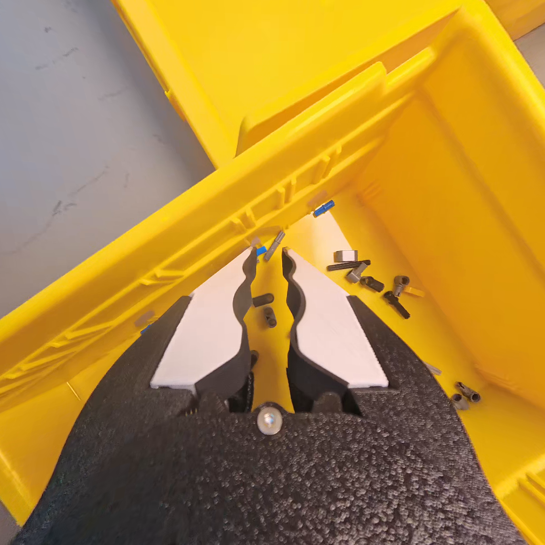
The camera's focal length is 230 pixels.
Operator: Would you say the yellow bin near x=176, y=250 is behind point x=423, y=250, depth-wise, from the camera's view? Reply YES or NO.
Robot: NO.
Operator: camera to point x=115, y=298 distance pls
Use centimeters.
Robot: 9.7 cm.
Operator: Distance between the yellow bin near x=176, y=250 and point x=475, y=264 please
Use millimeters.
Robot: 149 mm.
